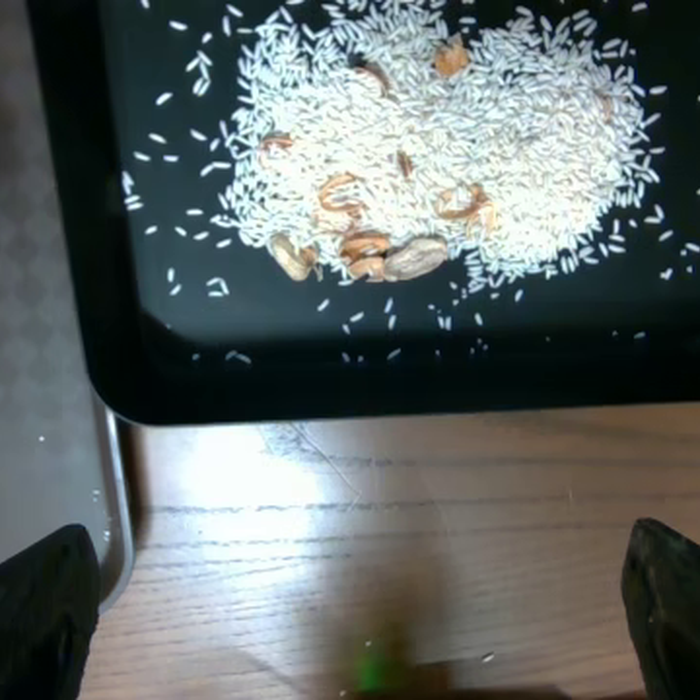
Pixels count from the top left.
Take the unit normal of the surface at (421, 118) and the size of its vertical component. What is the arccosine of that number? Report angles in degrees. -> 2°
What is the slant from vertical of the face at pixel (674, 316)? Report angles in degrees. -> 90°
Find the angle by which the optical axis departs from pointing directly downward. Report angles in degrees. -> 17°
